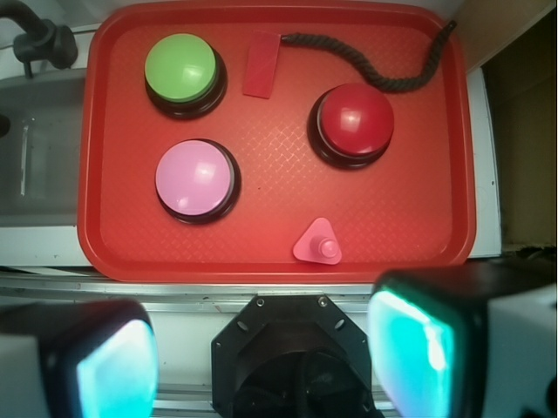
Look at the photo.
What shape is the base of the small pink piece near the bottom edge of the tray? Its base is a triangle with rounded corners.
What's the depth to the surface at 296,168? Answer in a sentence. The camera sees the surface at 296,168 at a depth of 297 millimeters.
Give me the range from the camera to the surface at 88,75. Answer in a sentence. The camera is separated from the surface at 88,75 by 289 millimeters.
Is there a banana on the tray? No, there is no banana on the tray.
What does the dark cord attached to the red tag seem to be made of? It seems to be made of braided rope or fabric.
How far into the scene is the pink bolt toy near 320,243, counting from the camera? Answer in a sentence. Along the camera's viewing axis, the pink bolt toy near 320,243 is 277 millimeters out.
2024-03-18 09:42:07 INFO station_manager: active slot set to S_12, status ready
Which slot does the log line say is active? S_12
What's the camera depth reading for the red tray near 270,252? Answer in a sentence. The photo places the red tray near 270,252 at a depth of 292 millimeters.
